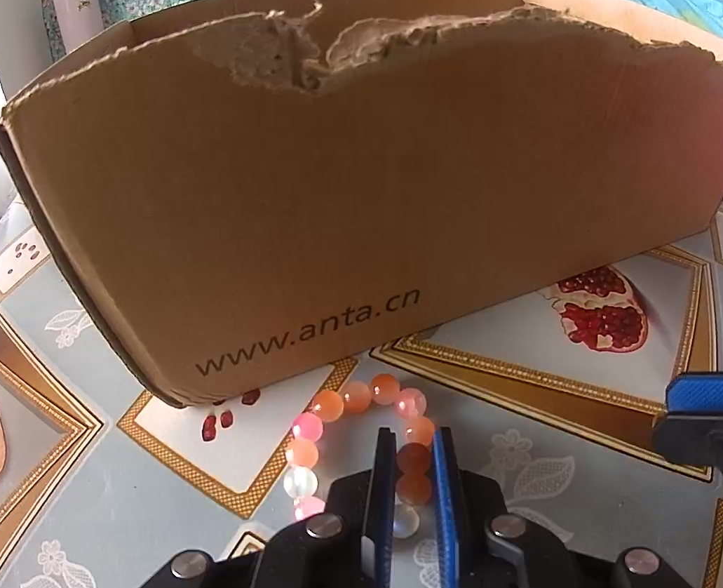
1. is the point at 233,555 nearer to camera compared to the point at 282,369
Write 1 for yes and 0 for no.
1
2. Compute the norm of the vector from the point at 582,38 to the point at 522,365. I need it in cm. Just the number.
11.1
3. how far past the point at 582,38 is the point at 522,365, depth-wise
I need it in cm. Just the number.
5.6
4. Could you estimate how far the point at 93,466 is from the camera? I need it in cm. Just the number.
12.9
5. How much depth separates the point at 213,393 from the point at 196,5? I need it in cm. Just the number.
6.4
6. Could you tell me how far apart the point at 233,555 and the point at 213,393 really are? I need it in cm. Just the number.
5.4
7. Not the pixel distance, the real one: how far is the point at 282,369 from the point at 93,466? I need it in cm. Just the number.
8.4
